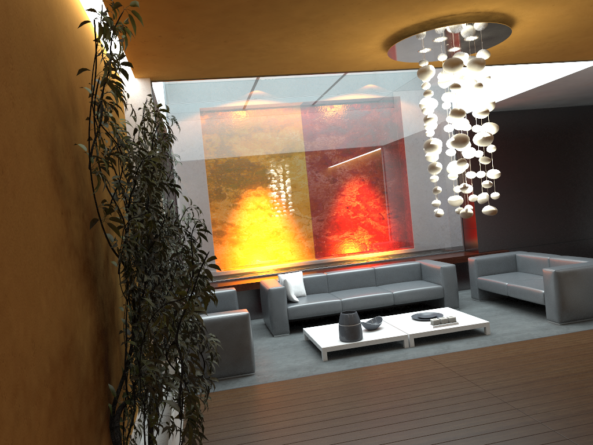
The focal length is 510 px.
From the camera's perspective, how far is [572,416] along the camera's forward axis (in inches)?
145

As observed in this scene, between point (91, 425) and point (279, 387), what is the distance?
288 centimetres

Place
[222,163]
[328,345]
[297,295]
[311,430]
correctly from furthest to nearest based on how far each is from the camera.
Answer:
1. [222,163]
2. [297,295]
3. [328,345]
4. [311,430]

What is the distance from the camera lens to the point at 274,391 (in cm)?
478

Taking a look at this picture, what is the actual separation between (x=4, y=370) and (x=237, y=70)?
3.87 m

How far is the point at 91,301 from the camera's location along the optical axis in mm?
2429

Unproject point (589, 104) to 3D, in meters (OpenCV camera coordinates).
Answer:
(5.23, -2.10, 9.16)

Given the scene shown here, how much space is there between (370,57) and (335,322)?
3950 mm

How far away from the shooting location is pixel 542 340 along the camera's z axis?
5515 millimetres

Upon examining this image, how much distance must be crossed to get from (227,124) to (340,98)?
6.55 ft

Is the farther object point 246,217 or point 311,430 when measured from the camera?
point 246,217

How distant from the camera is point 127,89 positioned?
4632 millimetres

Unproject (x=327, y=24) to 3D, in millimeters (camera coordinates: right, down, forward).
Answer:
(226, -1446, 3744)

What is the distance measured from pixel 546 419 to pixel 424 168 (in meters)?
5.99

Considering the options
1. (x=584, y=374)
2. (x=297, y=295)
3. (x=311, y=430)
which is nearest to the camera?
(x=311, y=430)

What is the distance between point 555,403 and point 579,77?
4548 millimetres

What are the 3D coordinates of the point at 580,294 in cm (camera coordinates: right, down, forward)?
(336, 85, 608)

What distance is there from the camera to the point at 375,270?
7.84 metres

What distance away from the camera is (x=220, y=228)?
845 cm

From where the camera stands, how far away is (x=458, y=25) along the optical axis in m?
3.86

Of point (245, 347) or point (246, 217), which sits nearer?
point (245, 347)

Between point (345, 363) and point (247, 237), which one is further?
point (247, 237)

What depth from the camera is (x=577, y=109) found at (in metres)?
9.19
